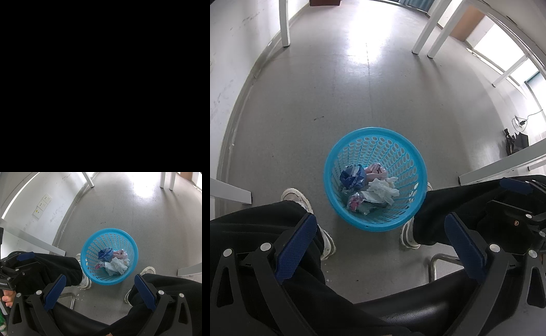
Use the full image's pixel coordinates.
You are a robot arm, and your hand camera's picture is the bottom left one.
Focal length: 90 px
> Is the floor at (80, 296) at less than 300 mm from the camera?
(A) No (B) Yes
(A) No
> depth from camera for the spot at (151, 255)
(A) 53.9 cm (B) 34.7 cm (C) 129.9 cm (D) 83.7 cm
(A) 53.9 cm
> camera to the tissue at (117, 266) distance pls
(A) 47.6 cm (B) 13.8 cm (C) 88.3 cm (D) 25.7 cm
(A) 47.6 cm
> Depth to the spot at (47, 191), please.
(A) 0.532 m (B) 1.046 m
(A) 0.532 m
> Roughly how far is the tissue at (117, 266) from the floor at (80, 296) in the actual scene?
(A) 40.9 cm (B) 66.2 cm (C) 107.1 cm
(A) 40.9 cm
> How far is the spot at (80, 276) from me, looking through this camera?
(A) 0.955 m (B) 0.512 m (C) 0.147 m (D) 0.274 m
(B) 0.512 m
